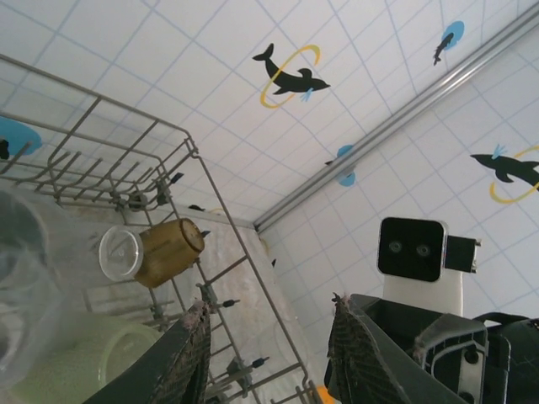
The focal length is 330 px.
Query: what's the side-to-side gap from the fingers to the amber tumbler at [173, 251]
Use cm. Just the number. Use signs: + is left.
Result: 11.8
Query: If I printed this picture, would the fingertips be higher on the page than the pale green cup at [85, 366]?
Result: yes
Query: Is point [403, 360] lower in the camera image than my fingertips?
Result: yes
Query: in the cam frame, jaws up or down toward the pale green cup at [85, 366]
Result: down
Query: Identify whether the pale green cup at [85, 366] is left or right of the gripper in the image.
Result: left
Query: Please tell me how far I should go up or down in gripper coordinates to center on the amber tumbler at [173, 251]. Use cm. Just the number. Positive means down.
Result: 16.1
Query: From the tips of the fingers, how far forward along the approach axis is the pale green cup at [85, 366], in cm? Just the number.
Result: 8.9
